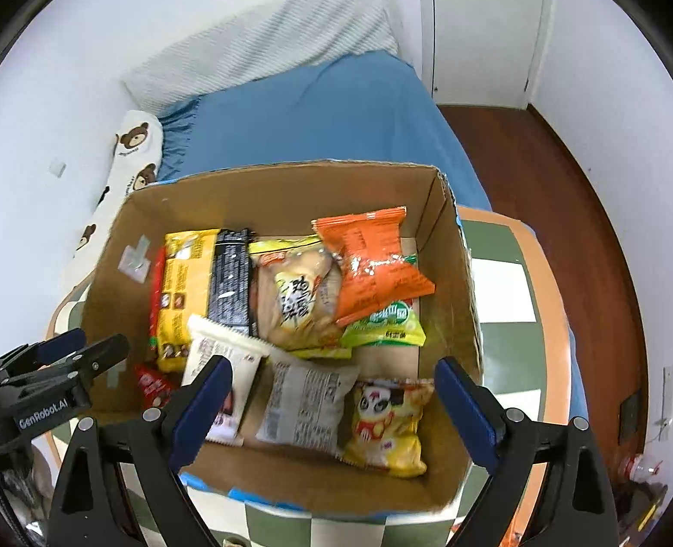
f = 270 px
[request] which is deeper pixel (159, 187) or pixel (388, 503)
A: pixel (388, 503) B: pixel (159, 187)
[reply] B
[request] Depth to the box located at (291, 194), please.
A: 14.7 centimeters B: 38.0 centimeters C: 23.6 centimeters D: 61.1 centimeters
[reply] C
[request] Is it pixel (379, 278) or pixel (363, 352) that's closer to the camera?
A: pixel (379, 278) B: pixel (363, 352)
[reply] A
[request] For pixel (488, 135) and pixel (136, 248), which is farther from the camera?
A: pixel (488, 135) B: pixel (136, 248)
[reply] A
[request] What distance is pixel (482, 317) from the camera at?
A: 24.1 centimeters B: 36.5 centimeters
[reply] A
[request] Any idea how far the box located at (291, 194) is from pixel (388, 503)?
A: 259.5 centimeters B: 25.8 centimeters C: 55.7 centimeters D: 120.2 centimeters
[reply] B
